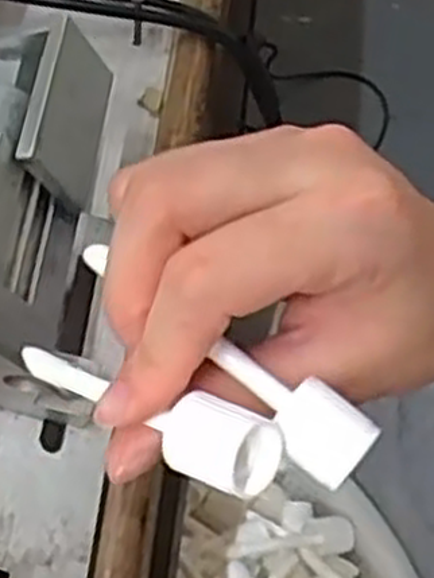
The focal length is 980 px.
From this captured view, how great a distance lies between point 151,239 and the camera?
220 millimetres

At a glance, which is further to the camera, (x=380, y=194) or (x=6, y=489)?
(x=6, y=489)

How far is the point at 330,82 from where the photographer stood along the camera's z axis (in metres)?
1.373

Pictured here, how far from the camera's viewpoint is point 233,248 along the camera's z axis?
0.699 feet

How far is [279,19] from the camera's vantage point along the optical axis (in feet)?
4.741

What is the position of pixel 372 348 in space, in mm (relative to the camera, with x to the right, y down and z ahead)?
(37, 14, 241)

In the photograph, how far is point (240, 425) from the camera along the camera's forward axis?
0.714ft

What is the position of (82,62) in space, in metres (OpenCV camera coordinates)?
(-0.047, -0.080, 0.339)

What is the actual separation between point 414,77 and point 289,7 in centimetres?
21.9

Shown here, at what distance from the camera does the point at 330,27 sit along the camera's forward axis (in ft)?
4.825

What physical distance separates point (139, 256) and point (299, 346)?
47 millimetres

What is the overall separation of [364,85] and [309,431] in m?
1.210

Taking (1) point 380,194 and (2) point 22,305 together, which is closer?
(1) point 380,194

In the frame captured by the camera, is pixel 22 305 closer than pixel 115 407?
No

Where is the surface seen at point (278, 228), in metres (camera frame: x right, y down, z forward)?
(0.013, -0.013, 0.215)

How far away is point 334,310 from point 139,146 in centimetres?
20.6

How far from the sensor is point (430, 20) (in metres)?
1.500

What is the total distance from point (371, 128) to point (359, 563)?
0.945m

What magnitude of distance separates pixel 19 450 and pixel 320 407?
0.140 m

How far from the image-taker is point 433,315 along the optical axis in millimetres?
240

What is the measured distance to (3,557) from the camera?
317mm
